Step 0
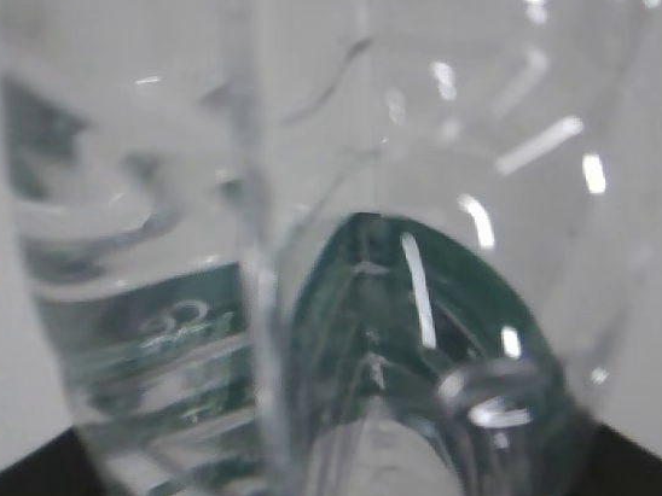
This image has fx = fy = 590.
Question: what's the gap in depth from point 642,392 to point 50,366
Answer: ~9.2 centimeters.

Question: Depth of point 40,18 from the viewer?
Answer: ~30.8 centimeters.

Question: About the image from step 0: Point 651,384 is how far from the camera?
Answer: ~26.6 centimeters.

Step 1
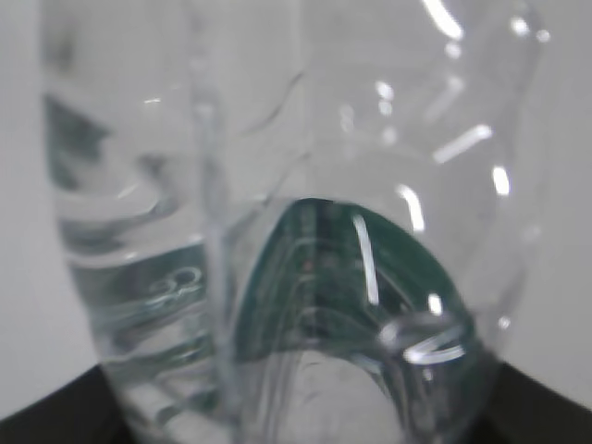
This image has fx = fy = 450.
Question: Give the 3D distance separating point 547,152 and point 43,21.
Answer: ~34.5 centimeters.

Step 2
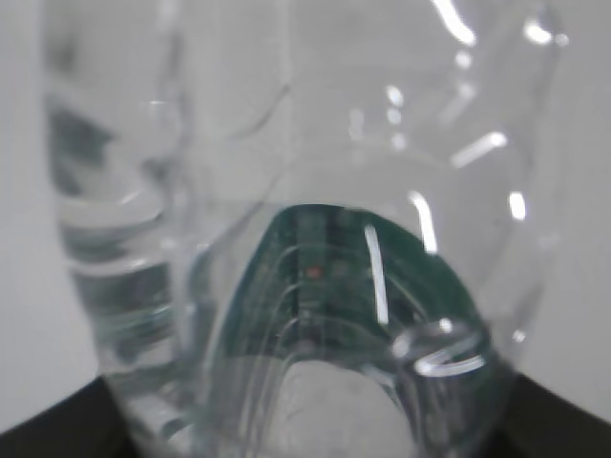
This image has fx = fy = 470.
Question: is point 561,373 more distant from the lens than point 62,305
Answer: No.

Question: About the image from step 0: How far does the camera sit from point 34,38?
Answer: ~30.7 centimeters.

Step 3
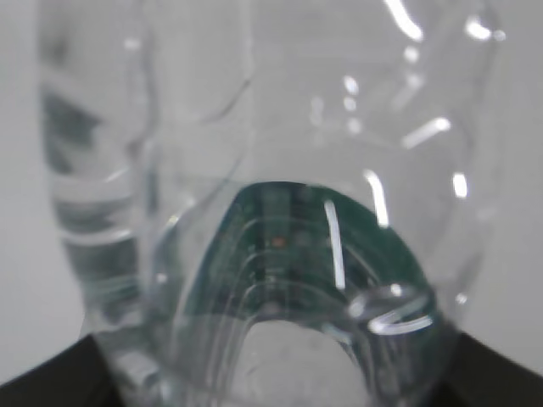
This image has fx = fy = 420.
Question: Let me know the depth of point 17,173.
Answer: ~31.0 centimeters.

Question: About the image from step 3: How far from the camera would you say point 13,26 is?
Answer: ~29.4 centimeters.

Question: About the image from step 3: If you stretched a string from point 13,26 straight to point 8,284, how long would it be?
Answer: ~18.6 centimeters.

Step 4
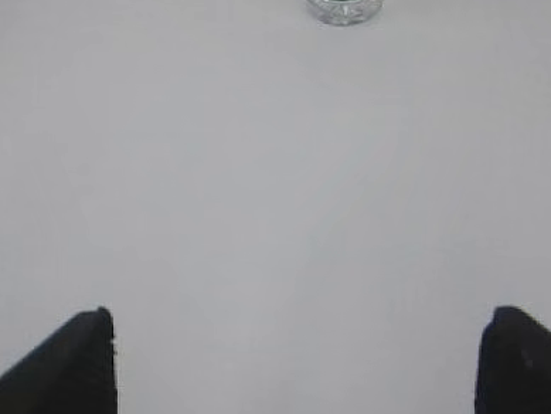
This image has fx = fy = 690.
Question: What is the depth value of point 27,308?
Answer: ~39.1 centimeters.

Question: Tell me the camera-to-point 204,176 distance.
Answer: ~44.0 centimeters.

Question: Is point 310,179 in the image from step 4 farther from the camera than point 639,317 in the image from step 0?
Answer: Yes.

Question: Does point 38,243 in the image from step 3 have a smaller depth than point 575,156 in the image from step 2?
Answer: No.

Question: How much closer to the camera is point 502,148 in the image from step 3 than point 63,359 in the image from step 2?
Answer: 7.9 centimeters.

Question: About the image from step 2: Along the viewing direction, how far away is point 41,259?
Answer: ~33.3 centimeters.

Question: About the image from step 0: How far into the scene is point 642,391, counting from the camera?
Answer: ~26.6 centimeters.

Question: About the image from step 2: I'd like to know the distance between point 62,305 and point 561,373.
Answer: ~34.9 centimeters.

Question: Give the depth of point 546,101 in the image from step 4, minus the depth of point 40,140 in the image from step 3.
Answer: 12.9 centimeters.

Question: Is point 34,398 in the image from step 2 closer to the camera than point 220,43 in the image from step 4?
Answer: Yes.

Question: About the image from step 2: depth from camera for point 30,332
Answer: ~32.7 centimeters.

